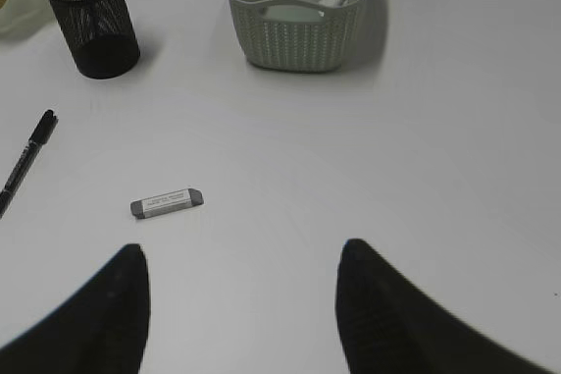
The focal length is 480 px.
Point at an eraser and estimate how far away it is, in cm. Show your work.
Location: (189, 197)
Opposite edges: (131, 212), (202, 194)
Size in pixels = √((202 - 131)² + (212 - 194)²) = 73 px
Actual size ≈ 6.5 cm
Depth = focal length · actual size / size in pixels = 480 · 6.5 / 73 = 42.7 cm
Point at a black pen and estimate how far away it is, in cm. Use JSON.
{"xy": [47, 123], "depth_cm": 51.6}
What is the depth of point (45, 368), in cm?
7.0
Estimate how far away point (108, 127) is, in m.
0.517
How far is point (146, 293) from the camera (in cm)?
11.9
